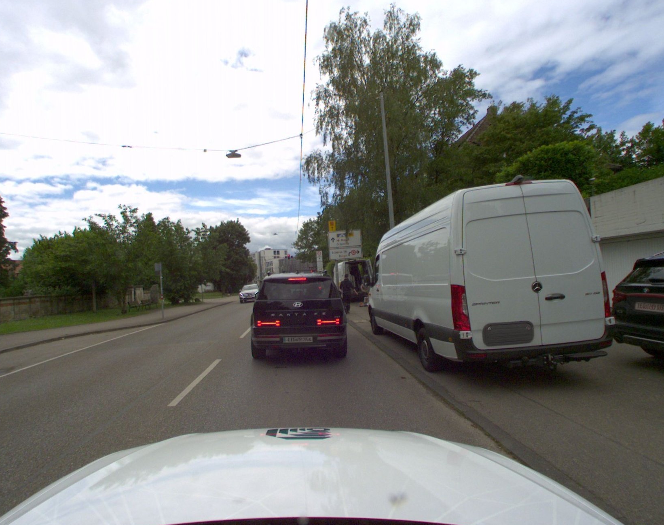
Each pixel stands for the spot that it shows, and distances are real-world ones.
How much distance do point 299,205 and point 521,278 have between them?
20084 mm

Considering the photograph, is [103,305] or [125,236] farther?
[103,305]

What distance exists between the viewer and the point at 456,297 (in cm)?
510

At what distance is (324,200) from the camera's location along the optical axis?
2482 cm

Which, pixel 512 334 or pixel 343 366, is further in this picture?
pixel 343 366

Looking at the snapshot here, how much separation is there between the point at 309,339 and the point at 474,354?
9.81 ft

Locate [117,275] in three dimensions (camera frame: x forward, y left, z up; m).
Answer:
(21.71, 12.56, -0.71)

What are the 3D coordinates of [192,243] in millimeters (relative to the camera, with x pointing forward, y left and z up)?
(35437, 13118, 1694)

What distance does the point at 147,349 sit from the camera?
31.1ft

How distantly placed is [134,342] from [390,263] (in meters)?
8.20

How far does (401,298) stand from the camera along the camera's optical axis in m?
7.52

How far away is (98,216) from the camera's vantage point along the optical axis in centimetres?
2102

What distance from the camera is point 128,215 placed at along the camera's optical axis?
21929 mm

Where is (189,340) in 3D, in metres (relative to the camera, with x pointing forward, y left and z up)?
(10.47, 3.98, -2.14)

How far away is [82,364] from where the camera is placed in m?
7.96

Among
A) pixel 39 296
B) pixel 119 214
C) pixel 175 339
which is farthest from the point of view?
pixel 39 296

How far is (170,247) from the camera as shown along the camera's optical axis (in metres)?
31.6

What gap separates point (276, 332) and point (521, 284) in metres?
3.98

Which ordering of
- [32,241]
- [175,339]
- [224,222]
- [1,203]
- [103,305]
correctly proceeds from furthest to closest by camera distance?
[224,222], [1,203], [103,305], [32,241], [175,339]

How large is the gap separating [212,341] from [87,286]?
2426 cm

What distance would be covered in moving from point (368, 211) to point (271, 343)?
15.4m

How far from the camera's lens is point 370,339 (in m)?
10.0

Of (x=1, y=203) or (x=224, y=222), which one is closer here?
(x=1, y=203)
